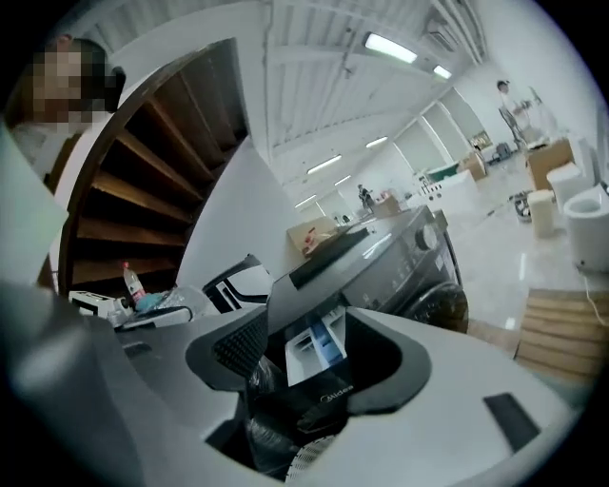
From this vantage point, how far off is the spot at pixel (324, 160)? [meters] 4.019 m
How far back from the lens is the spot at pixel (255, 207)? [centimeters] 161.1 cm
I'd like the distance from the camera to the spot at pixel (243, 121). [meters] 1.361 m
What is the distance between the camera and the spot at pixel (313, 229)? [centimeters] 118.1 cm
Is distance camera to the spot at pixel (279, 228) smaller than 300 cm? yes
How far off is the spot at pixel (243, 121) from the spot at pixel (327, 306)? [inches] 81.9 in
